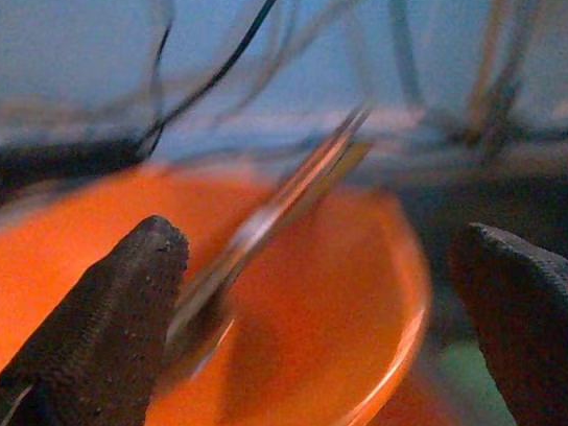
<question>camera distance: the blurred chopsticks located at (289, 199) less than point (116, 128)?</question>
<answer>yes</answer>
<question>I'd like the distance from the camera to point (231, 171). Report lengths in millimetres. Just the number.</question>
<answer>441</answer>
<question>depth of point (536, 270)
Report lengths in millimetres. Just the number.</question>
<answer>72</answer>
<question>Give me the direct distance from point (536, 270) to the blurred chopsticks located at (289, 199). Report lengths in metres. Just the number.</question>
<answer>0.162</answer>
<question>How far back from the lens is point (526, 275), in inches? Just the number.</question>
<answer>2.9</answer>
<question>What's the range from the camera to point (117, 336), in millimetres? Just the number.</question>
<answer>66</answer>
